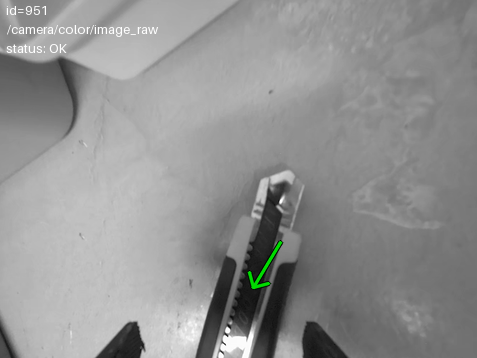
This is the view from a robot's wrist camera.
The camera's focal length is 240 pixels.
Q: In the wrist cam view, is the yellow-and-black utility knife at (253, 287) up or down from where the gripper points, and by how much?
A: up: 0.7 centimeters
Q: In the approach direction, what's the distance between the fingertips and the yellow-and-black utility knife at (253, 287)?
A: 1.9 centimeters
